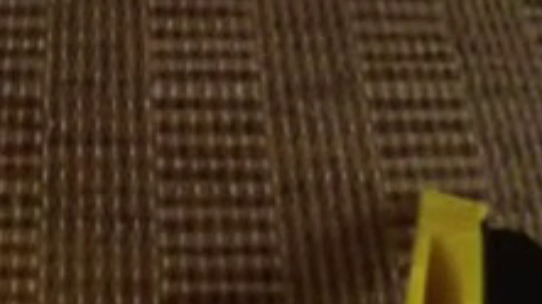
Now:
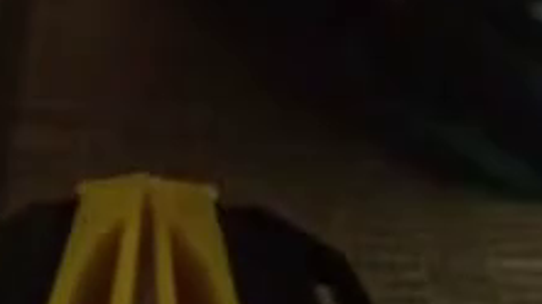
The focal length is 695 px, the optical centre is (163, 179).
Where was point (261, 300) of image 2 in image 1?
moved
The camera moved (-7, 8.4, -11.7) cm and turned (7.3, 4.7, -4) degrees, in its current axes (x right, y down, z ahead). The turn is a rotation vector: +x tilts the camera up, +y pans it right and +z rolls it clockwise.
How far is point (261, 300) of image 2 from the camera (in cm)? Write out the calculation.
In image 1: it moved, so can't triangulate
Depth by eye ≈ 9.4 cm
